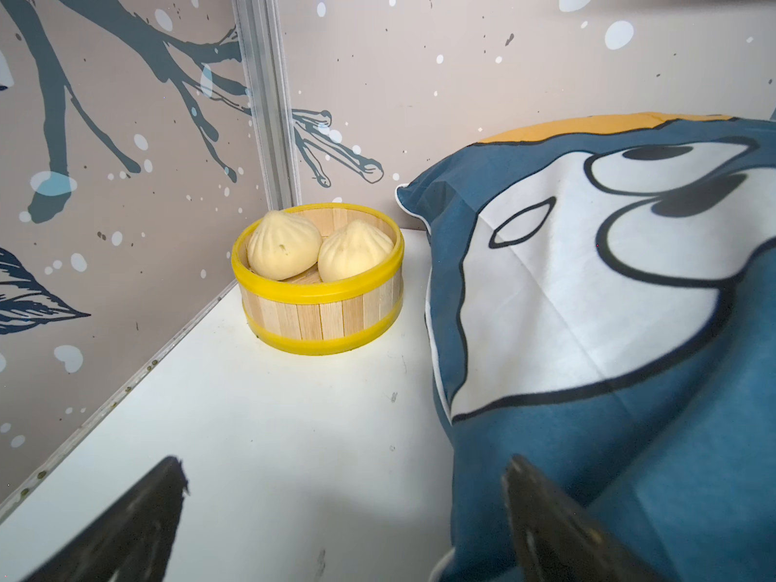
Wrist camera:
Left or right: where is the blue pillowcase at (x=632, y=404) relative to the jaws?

right

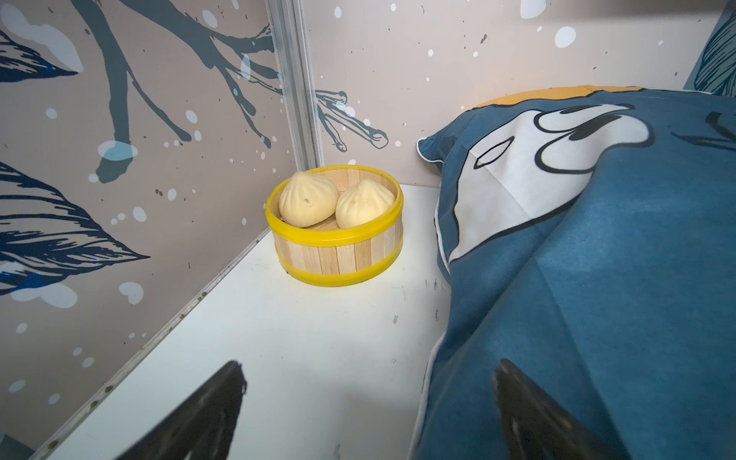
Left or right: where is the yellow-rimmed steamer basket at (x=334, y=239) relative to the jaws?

left

